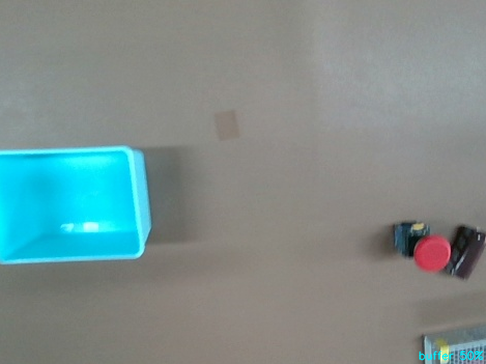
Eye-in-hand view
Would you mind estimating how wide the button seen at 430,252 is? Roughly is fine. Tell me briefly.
Close to 4 centimetres.
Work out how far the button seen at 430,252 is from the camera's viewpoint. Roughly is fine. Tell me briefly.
About 41 centimetres.
